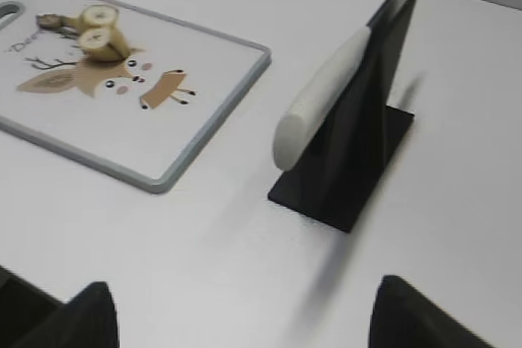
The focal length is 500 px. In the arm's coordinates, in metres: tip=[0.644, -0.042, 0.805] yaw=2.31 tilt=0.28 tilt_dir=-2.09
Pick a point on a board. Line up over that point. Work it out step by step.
Board: pixel (135, 119)
Where the gripper would land: (271, 183)
Error right in the picture ~ -0.143 m
Error up in the picture ~ 0.060 m
Picture right, in the arm's axes = (cos(yaw), sin(yaw)) = (cos(2.31), sin(2.31)) = (-0.674, 0.739)
Picture up, in the arm's axes = (-sin(yaw), cos(yaw)) = (-0.739, -0.674)
Move = error right * picture right + error up * picture up = -0.143 * (-0.674, 0.739) + 0.060 * (-0.739, -0.674) = (0.052, -0.146) m
New position = tip + move = (0.644, -0.042) + (0.052, -0.146) = (0.696, -0.188) m
Distance to move = sqrt(0.052**2 + (-0.146)**2) = 0.155 m
Already lined up (within 0.02 m)? 0.155 >= 0.02, so no
